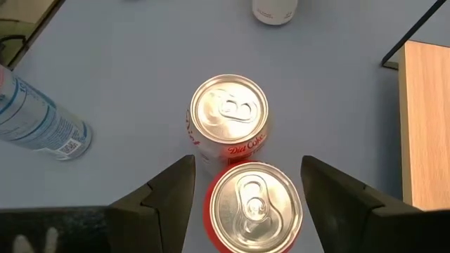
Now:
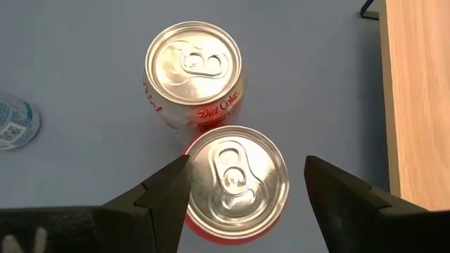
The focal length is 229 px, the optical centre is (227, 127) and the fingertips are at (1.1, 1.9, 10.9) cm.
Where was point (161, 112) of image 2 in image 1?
[198, 145]
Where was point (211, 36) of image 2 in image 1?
[244, 87]
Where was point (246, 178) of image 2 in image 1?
[265, 208]
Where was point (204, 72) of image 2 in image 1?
[237, 116]
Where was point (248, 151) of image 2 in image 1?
[269, 185]
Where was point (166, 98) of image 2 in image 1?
[204, 135]
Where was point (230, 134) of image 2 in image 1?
[254, 169]
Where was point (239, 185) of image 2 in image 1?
[259, 213]
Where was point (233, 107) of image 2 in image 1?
[258, 147]
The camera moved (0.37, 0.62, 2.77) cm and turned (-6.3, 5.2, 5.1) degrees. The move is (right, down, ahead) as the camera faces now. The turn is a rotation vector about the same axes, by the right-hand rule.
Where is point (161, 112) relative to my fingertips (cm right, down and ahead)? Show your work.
Same point in image 1: (198, 145)
Lens distortion: small
Corrected for the turn = (198, 145) rotated by (6.3, -5.2, -5.1) degrees = (177, 123)
Parallax in x = 177 - 161 = 16 px
Pixels from centre = 177 - 227 = -50 px
Depth = (focal length * move right - pixels from centre * move ahead) / parallax = (229 * 0.37 - (-50) * 2.77) / 16 = (84.73 - (-138.5)) / 16 = 223.23 / 16 = 14.0 cm
Right of the camera = (x - centre x) * depth / focal length = (161 - 227) * 14.0 / 229 = -4.0 cm
Down from the camera = (y - centre y) * depth / focal length = (112 - 127) * 14.0 / 229 = -0.9 cm
From the fingertips = (right, down, depth) - fingertips = (-4.0, -0.9, 14.0) - (1.1, 1.9, 10.9) = (-5.1, -2.8, 3.1) cm
Would closing now pinch that exact spot? no
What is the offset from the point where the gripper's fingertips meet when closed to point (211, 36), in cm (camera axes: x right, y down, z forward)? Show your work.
Same point in image 1: (244, 87)
Lens distortion: small
Corrected for the turn = (244, 87) rotated by (6.3, -5.2, -5.1) degrees = (219, 60)
Parallax in y = 60 - 36 = 24 px
Pixels from centre = 60 - 127 = -67 px
Depth = (focal length * move down - pixels from centre * move ahead) / parallax = (229 * 0.62 - (-67) * 2.77) / 24 = (141.98 - (-185.59)) / 24 = 327.57 / 24 = 13.6 cm
Right of the camera = (x - centre x) * depth / focal length = (211 - 227) * 13.6 / 229 = -1.0 cm
Down from the camera = (y - centre y) * depth / focal length = (36 - 127) * 13.6 / 229 = -5.4 cm
From the fingertips = (right, down, depth) - fingertips = (-1.0, -5.4, 13.6) - (1.1, 1.9, 10.9) = (-2.1, -7.3, 2.7) cm
Would closing now pinch that exact spot? no
